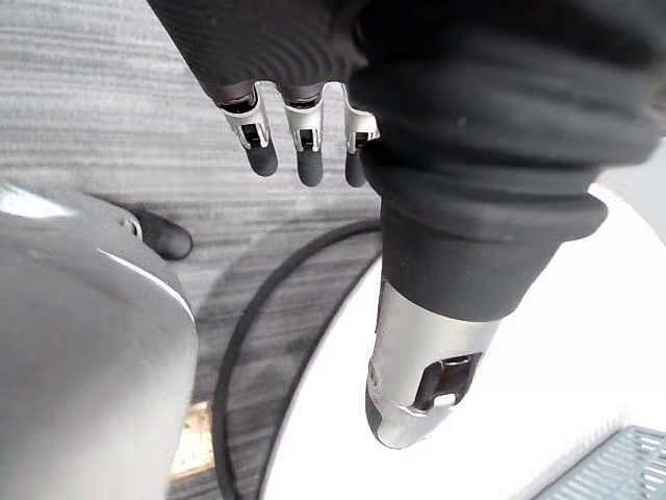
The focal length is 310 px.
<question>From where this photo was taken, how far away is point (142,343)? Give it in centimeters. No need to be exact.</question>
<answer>16 cm</answer>
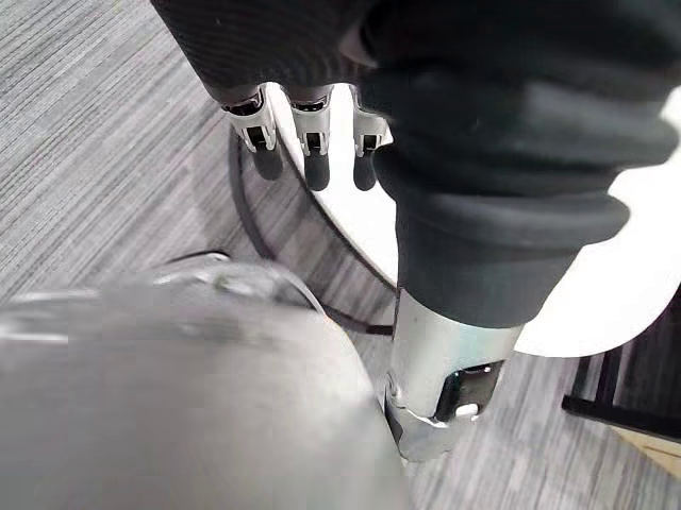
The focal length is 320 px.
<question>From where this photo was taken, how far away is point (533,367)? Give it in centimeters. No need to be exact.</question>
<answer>88 cm</answer>
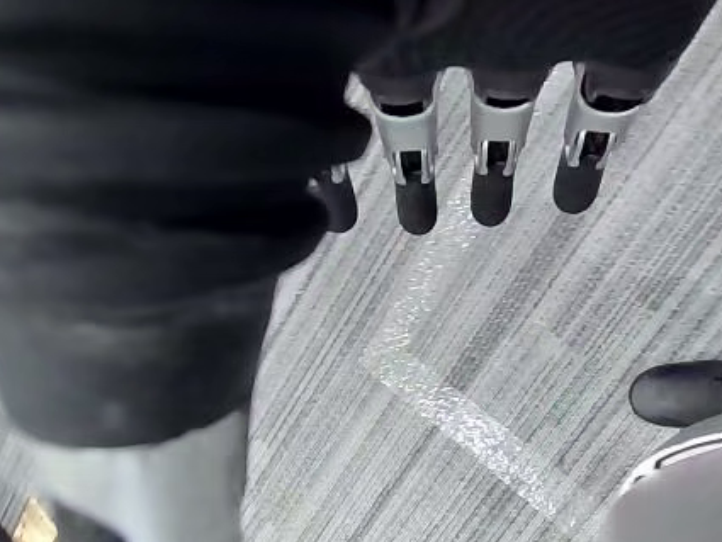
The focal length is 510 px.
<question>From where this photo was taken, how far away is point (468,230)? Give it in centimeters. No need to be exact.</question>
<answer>65 cm</answer>
